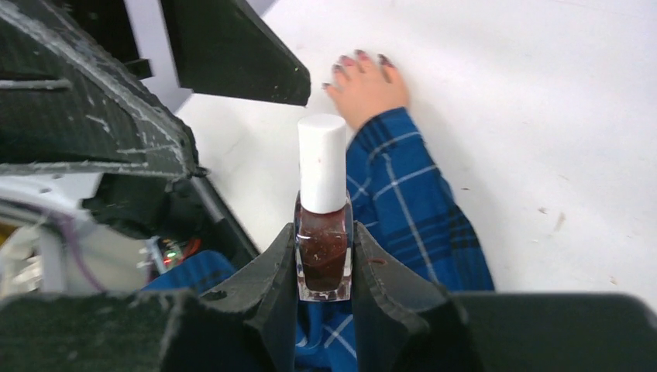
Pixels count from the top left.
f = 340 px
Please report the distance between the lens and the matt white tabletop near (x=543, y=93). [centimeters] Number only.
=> 33.7
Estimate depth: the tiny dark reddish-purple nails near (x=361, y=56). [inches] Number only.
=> 17.6
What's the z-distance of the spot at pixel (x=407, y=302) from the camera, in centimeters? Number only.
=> 6.6
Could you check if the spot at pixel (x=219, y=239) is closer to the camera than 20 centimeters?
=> no
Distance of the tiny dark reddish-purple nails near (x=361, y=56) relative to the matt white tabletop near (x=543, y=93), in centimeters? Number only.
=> 22.2
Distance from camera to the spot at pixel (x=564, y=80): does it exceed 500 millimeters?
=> no
